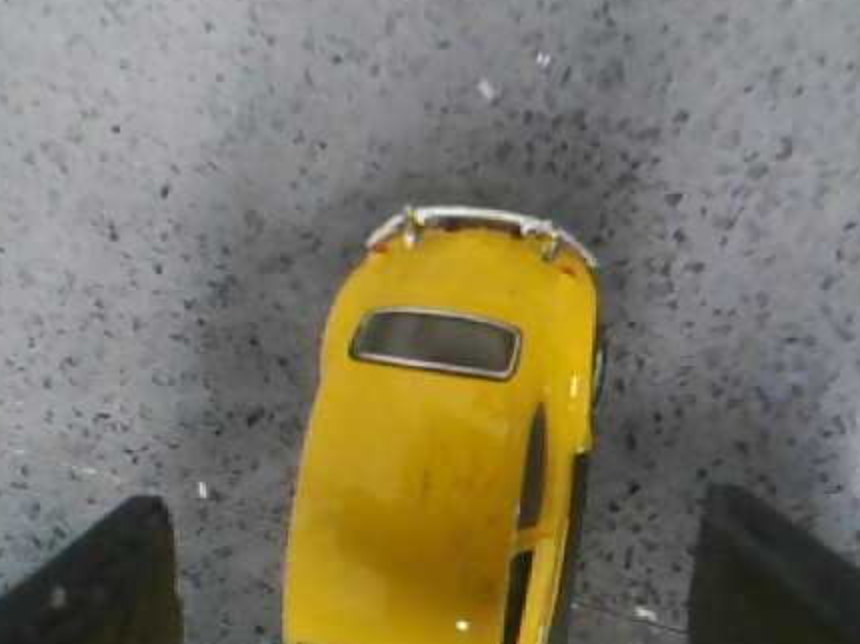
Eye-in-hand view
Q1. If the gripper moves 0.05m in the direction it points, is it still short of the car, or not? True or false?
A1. False

